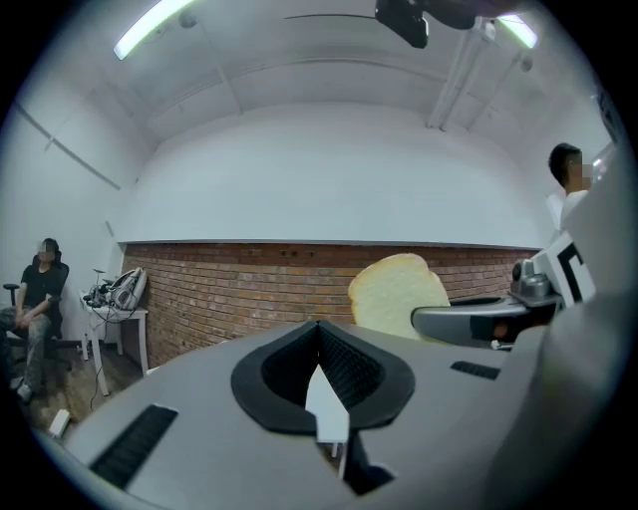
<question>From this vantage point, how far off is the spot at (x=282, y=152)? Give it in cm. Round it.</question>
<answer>103 centimeters</answer>
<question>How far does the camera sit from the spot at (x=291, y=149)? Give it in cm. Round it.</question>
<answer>103 centimeters</answer>
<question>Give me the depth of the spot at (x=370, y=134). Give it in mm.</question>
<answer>1045 millimeters</answer>
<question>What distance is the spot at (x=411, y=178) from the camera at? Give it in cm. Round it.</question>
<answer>92 centimeters</answer>
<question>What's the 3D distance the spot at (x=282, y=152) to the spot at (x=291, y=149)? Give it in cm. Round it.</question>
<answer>7 centimeters</answer>
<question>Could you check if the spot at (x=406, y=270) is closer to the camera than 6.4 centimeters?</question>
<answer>no</answer>
